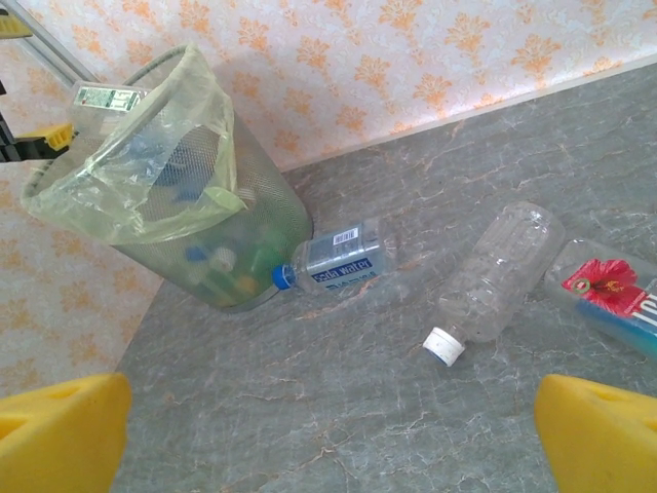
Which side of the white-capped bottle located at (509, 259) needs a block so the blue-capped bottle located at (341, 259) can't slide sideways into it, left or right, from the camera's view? left
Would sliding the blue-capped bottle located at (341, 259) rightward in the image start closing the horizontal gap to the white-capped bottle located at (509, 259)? yes
